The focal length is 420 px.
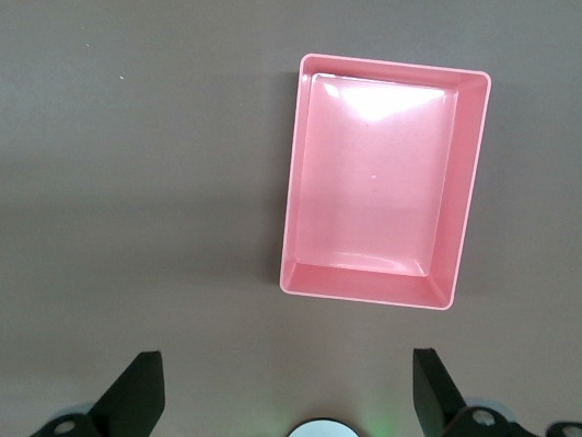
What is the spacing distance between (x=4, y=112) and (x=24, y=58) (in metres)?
0.090

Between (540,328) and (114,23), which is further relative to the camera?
(540,328)

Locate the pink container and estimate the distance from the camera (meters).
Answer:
(462, 213), 0.566 meters

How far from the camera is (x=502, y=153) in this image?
616mm

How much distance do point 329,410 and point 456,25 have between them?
0.654 metres

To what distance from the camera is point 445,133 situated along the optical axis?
619 mm

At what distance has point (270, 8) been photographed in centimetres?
60.2

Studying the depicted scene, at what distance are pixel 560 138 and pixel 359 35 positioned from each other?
0.338m

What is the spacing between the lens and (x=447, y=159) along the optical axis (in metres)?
0.627

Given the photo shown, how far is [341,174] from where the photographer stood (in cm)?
64.9

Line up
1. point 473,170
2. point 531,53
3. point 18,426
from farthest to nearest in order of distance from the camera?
point 18,426, point 531,53, point 473,170

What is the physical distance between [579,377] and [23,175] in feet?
3.192

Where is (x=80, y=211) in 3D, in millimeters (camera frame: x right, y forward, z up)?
(-340, 703, 11)

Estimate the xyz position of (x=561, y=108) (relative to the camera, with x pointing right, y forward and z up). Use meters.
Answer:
(0.401, 0.593, 0.162)

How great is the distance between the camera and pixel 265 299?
707 mm

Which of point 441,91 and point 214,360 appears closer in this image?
point 441,91

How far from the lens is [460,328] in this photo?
0.687 metres

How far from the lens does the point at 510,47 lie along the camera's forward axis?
0.581 meters
